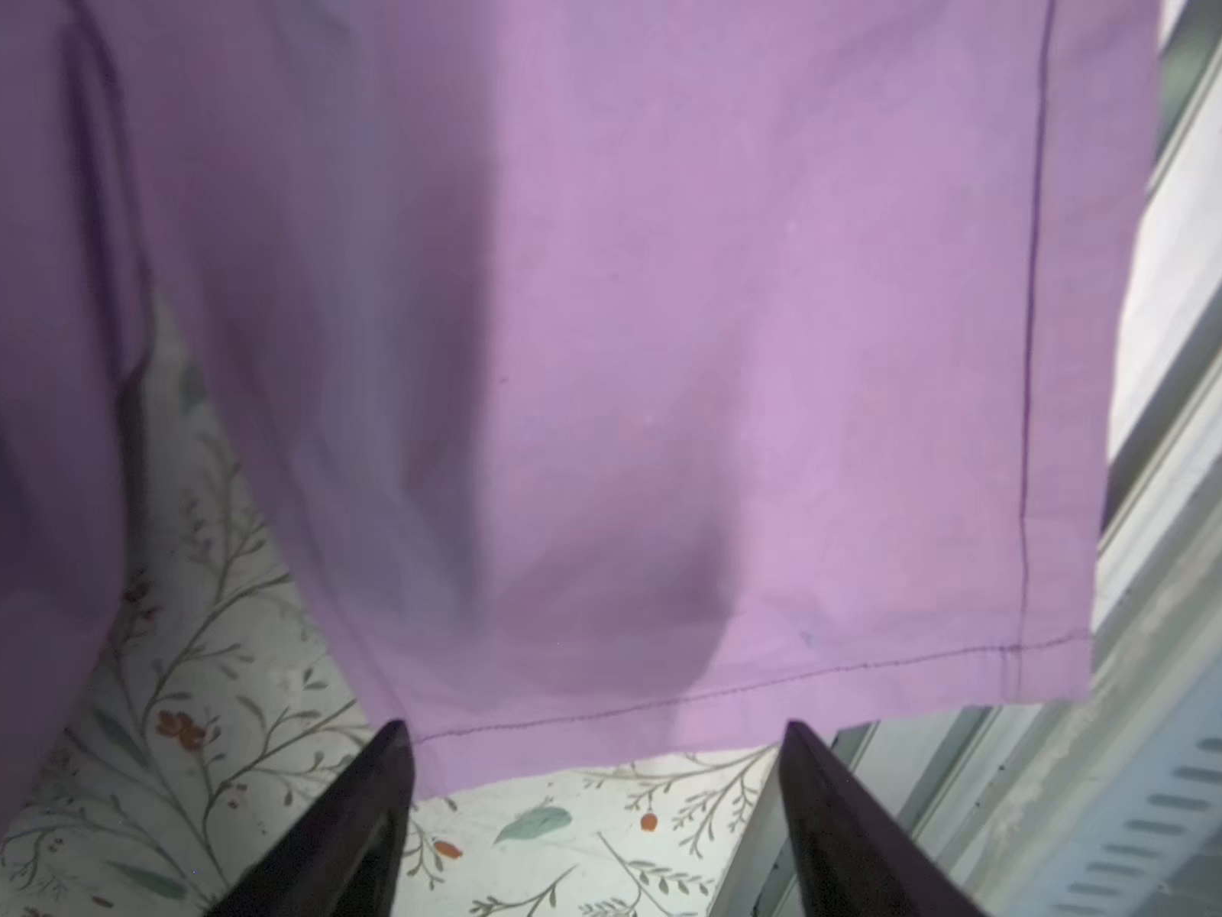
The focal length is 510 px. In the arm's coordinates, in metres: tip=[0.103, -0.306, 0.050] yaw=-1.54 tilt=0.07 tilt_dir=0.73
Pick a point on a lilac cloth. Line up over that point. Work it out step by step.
Lilac cloth: at (642, 297)
Going straight down, the gripper lands at: (600, 618)
Gap right in the picture ≈ 0.008 m
Gap up in the picture ≈ 0.072 m
Picture right, in the arm's axes = (cos(yaw), sin(yaw)) = (cos(-1.54), sin(-1.54)) = (0.031, -1.000)
Picture up, in the arm's axes = (-sin(yaw), cos(yaw)) = (1.000, 0.031)
Move = gap right · picture right + gap up · picture up = 0.008 · (0.031, -1.000) + 0.072 · (1.000, 0.031) = (0.072, -0.006) m
Target = tip + move = (0.103, -0.306) + (0.072, -0.006) = (0.175, -0.312) m
Length of the move = √(0.072² + (-0.006)²) = 0.072 m
Lined up to begin with (within 0.02 m)? 0.072 ≥ 0.02, so no
